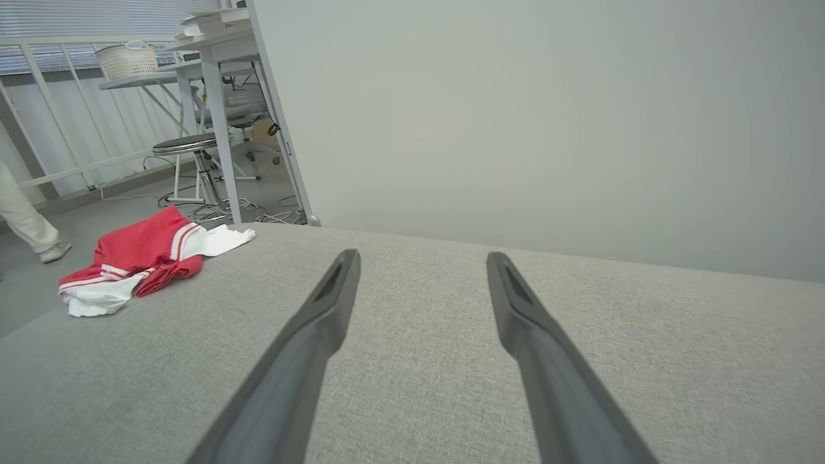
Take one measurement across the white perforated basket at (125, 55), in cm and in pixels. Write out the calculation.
True size ≈ 15.0 cm
Edge pixels: (123, 45), (130, 75)
Apparent size = √((130 - 123)² + (75 - 45)²) = 31 px
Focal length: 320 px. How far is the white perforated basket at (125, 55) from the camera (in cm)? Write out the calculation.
Distance = focal length × true size / apparent size = 320 × 15.0 / 31 = 154.8 cm
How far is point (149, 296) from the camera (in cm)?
40.9
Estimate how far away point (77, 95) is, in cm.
222.4
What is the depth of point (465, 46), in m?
0.534
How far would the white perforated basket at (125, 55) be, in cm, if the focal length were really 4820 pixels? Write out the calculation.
Distance = focal length × true size / apparent size = 4820 × 15.0 / 31 = 2332.3 cm
